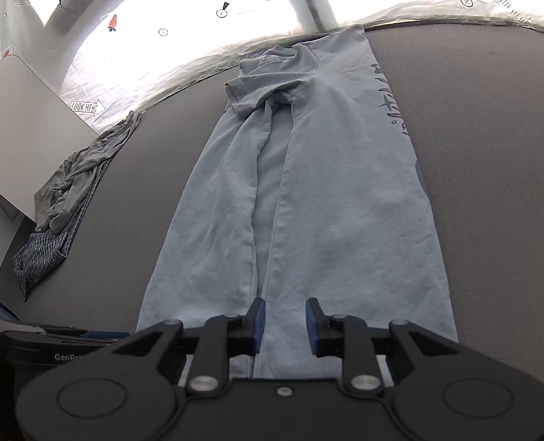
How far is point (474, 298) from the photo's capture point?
0.476 feet

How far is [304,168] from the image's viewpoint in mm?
275

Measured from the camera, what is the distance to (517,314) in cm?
12.2

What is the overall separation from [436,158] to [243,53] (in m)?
0.596

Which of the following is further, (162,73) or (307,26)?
(162,73)

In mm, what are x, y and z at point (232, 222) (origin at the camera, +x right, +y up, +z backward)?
(-37, -2, -253)

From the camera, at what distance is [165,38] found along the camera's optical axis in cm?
61.4

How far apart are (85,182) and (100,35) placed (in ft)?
1.590

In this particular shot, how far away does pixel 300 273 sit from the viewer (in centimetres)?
21.0

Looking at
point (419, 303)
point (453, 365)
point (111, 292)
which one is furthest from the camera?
point (111, 292)

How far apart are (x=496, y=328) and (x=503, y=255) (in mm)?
56

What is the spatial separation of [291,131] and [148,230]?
0.751 ft

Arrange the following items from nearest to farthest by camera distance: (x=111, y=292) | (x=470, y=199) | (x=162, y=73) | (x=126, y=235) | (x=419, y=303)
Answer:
(x=419, y=303)
(x=470, y=199)
(x=111, y=292)
(x=126, y=235)
(x=162, y=73)

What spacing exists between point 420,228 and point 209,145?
299 millimetres

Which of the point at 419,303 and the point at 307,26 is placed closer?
the point at 419,303

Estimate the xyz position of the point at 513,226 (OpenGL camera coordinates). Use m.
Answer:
(0.188, -0.002, -0.154)

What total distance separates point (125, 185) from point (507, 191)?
1.910 ft

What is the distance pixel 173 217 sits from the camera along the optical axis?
31.7 cm

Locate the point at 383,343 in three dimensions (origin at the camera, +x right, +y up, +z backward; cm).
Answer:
(3.7, -4.1, -8.1)

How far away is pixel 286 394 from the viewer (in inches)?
2.01

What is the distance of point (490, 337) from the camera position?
12.5 centimetres

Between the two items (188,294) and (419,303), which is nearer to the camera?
(419,303)

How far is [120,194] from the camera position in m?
0.474
